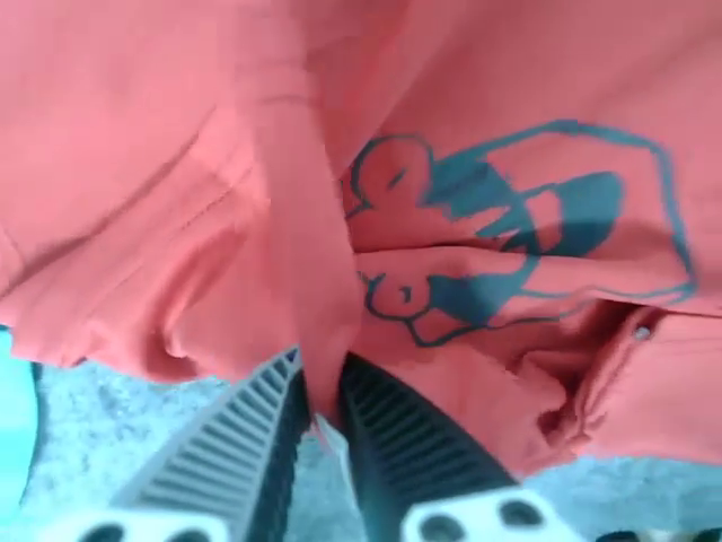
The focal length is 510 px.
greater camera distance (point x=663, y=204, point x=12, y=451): Point x=12, y=451
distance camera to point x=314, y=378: 118 millimeters
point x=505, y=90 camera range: 151 millimeters
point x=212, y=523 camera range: 71 millimeters
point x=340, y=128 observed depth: 150 millimeters
